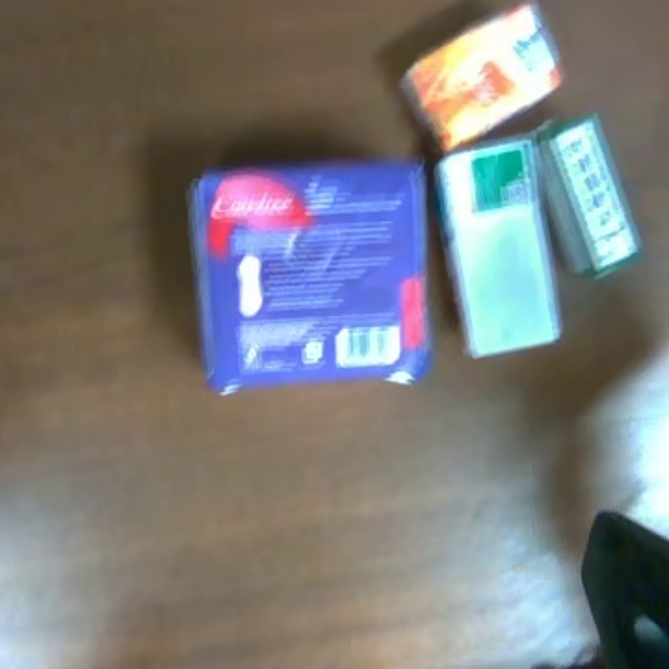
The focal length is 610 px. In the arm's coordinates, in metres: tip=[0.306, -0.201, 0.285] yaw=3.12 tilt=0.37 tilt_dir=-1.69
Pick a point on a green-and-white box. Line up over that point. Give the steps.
Green-and-white box: at (487, 177)
Spot straight below the gripper: (274, 357)
Offset right in the picture ≈ 0.126 m
Offset up in the picture ≈ 0.104 m
Picture right, in the arm's axes = (cos(yaw), sin(yaw)) = (cos(3.12), sin(3.12)) = (-1.000, 0.022)
Picture up, in the arm's axes = (-sin(yaw), cos(yaw)) = (-0.022, -1.000)
Move = offset right × picture right + offset up × picture up = 0.126 × (-1.000, 0.022) + 0.104 × (-0.022, -1.000) = (-0.128, -0.101) m
Goal = tip + move = (0.306, -0.201) + (-0.128, -0.101) = (0.178, -0.302) m
Distance to move = √((-0.128)² + (-0.101)²) = 0.163 m
Lined up before the move (within 0.02 m)? 0.163 ≥ 0.02, so no
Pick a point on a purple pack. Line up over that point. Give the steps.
Purple pack: at (311, 229)
Spot straight below the gripper: (274, 357)
Offset right in the picture ≈ 0.019 m
Offset up in the picture ≈ 0.068 m
Picture right, in the arm's axes = (cos(yaw), sin(yaw)) = (cos(3.12), sin(3.12)) = (-1.000, 0.022)
Picture up, in the arm's axes = (-sin(yaw), cos(yaw)) = (-0.022, -1.000)
Move = offset right × picture right + offset up × picture up = 0.019 × (-1.000, 0.022) + 0.068 × (-0.022, -1.000) = (-0.020, -0.068) m
Goal = tip + move = (0.306, -0.201) + (-0.020, -0.068) = (0.286, -0.269) m
Distance to move = √((-0.020)² + (-0.068)²) = 0.071 m
Lined up before the move (within 0.02 m)? 0.071 ≥ 0.02, so no
